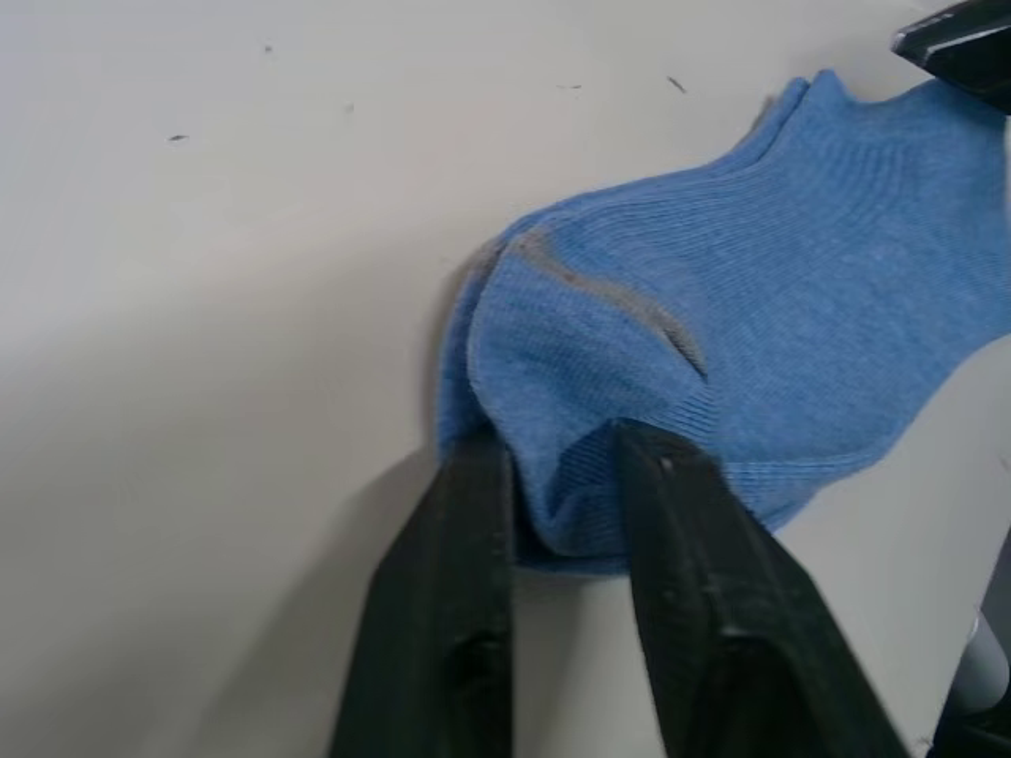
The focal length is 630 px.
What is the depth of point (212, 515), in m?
0.082
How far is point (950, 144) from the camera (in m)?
0.186
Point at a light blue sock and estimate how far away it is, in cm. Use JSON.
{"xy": [774, 308], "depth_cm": 13.8}
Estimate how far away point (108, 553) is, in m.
0.076
